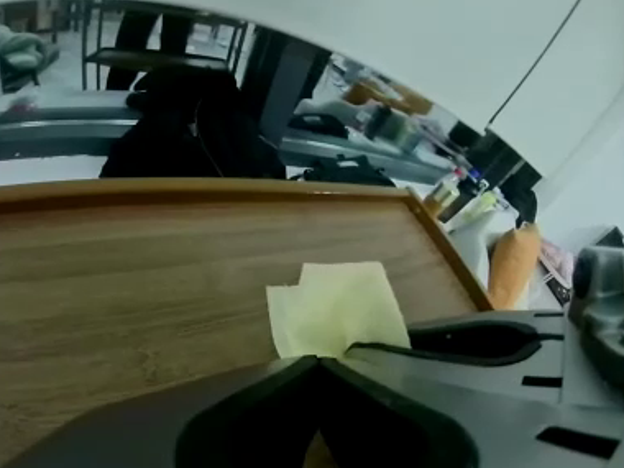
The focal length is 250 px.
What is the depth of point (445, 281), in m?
0.217
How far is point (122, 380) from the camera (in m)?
0.084
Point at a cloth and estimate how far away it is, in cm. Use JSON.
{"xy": [342, 306], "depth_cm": 13.0}
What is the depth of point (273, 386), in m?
0.073
